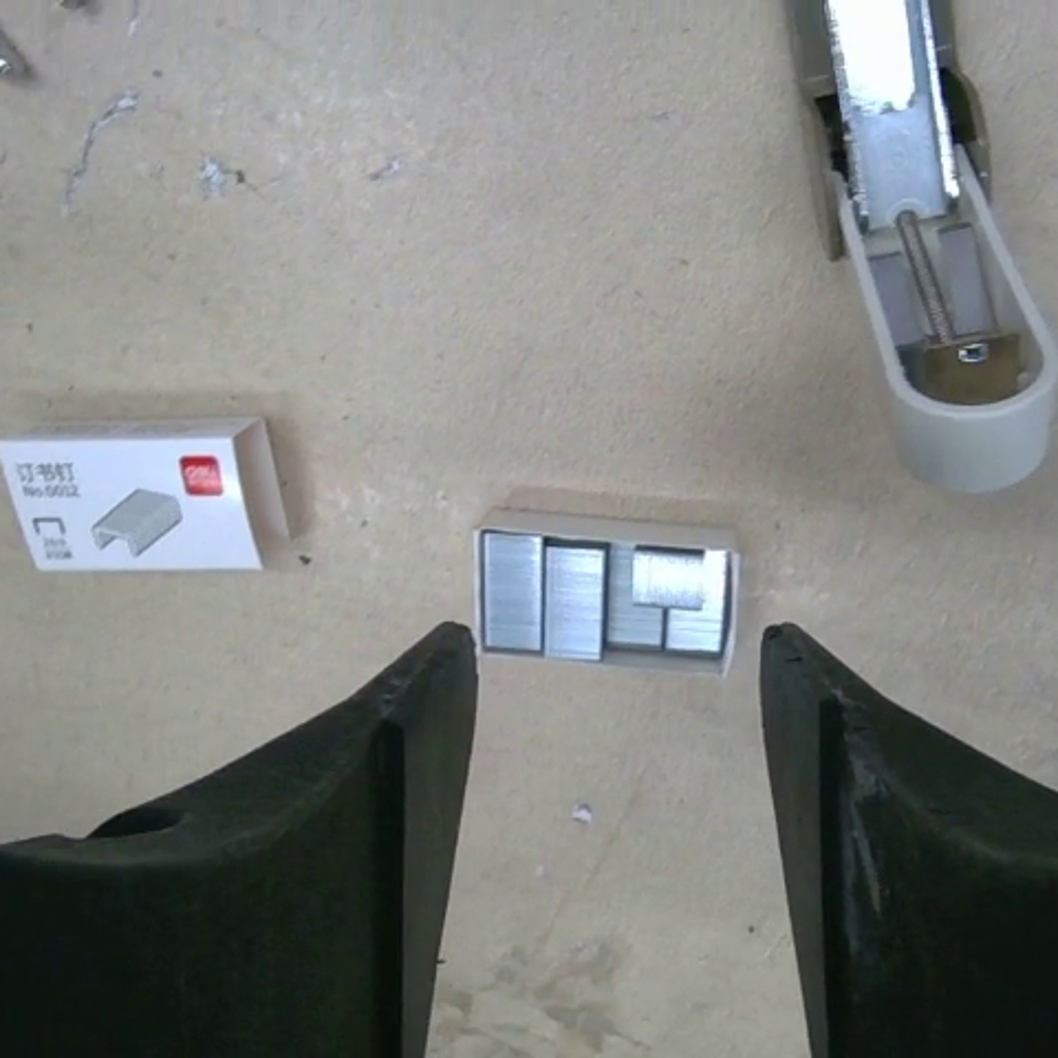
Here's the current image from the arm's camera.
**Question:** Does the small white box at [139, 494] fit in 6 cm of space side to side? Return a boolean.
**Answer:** true

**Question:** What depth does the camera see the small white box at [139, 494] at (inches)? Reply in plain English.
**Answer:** From the lens, the small white box at [139, 494] is about 8 in away.

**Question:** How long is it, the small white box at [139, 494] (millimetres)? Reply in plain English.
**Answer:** From one end to the other, the small white box at [139, 494] is roughly 56 mm.

